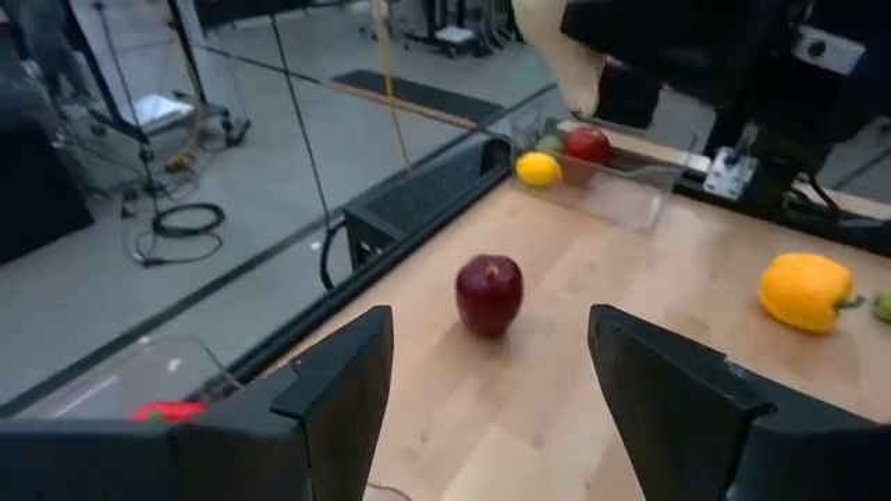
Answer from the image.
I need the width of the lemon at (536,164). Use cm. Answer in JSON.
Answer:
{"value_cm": 7.0}
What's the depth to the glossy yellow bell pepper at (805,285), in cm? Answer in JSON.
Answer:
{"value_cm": 47.4}
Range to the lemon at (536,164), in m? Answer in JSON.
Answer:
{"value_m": 0.700}
